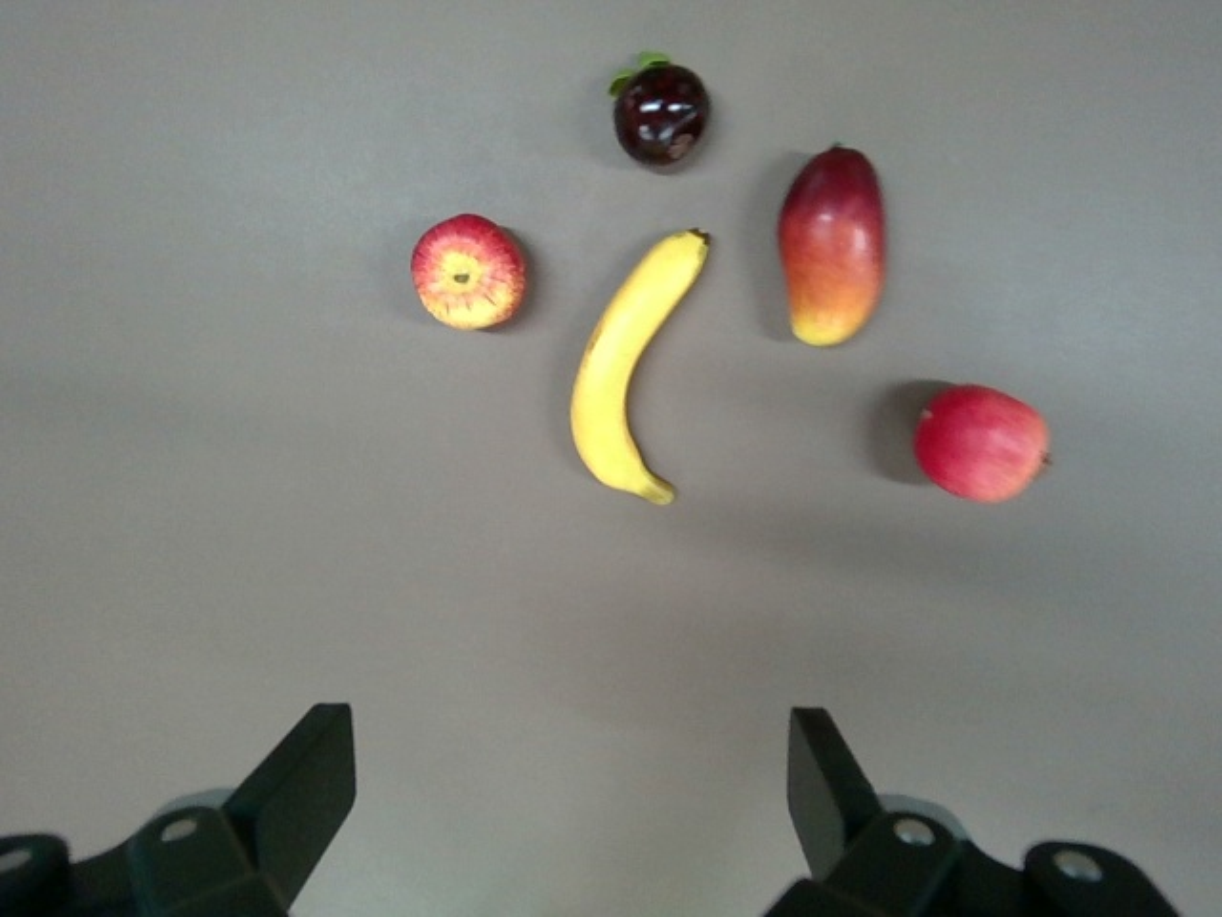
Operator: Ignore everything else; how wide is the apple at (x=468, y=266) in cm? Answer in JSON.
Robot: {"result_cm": 7}
